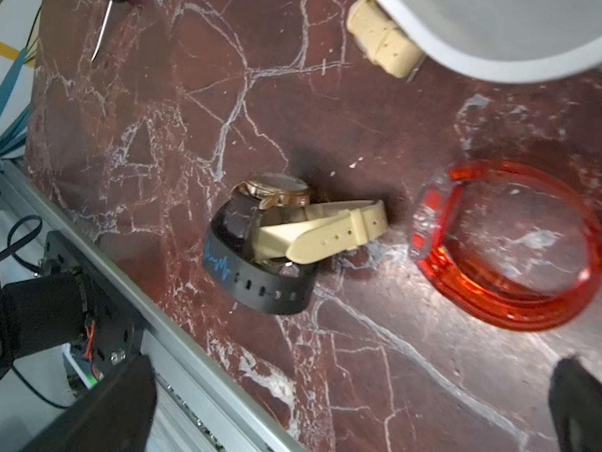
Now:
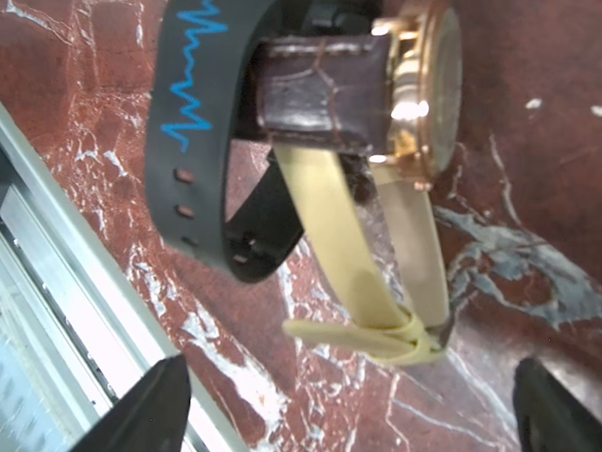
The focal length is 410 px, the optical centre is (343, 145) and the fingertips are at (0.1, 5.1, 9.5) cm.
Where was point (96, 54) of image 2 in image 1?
[174, 234]
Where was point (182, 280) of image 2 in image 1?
[233, 338]
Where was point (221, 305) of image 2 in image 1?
[253, 343]
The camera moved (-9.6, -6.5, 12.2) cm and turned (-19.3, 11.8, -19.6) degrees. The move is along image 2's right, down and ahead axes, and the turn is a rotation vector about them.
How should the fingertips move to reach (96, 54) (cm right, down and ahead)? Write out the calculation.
In image 1: (174, 234)
Lens distortion: small, but non-square pixels can throw off triangulation
Depth ≈ 17.6 cm
Right of the camera ≈ -10.6 cm
Down from the camera ≈ -3.6 cm
Offset = (right, down, depth) - fingertips = (-10.6, -3.6, 17.6) - (0.1, 5.1, 9.5) = (-10.7, -8.7, 8.1) cm
Between the fingers? no
